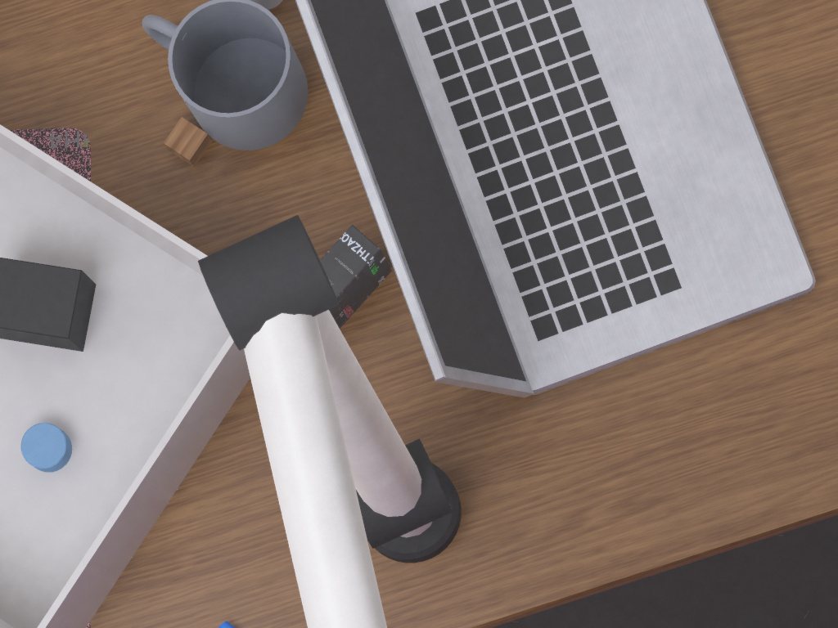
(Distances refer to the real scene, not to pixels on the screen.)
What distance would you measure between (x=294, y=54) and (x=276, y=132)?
71 millimetres

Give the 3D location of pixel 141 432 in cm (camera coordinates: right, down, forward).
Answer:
(-20.3, 8.7, 247.5)

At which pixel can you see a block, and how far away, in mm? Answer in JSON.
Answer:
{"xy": [187, 141], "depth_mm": 2490}

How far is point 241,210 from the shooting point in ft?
8.208

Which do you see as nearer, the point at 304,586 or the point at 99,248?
the point at 304,586

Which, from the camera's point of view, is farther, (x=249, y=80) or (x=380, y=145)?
(x=249, y=80)

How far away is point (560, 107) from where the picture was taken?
8.144ft

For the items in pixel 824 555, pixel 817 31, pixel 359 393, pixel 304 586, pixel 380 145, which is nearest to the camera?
pixel 304 586

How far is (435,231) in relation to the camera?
2.376 meters

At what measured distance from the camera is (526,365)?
2452 mm

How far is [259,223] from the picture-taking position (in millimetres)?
2499

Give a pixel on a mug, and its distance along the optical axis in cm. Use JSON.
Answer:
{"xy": [235, 72], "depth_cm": 251.6}

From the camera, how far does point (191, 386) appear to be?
247.8cm

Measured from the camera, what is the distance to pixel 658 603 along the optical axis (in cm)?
334.3

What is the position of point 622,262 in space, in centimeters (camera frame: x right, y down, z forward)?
(14.8, -3.7, 245.8)

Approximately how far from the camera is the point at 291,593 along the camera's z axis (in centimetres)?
245.0

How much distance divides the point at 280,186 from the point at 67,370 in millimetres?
208

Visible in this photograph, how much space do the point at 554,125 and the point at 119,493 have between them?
41.6cm

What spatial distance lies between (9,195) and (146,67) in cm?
14.0
